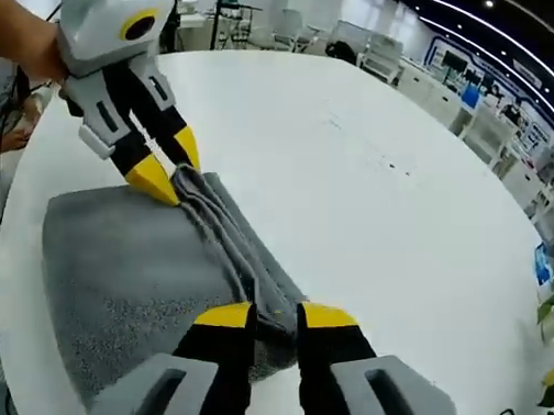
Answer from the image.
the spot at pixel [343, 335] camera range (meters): 0.077
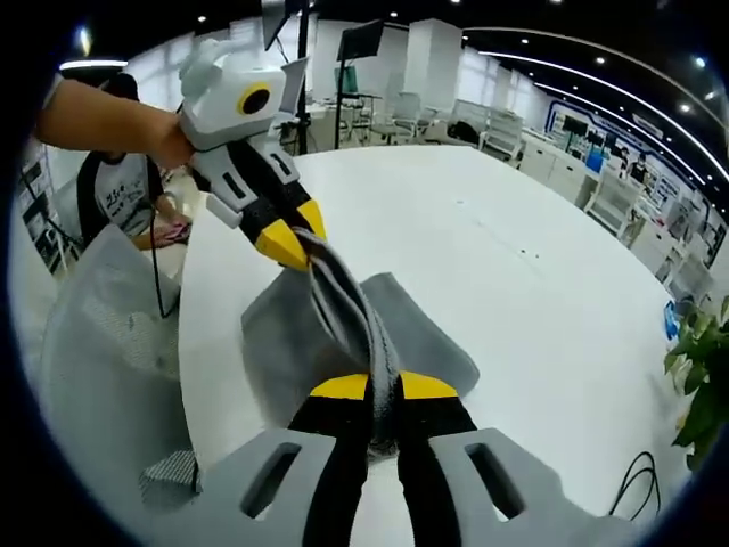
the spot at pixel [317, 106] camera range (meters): 2.130
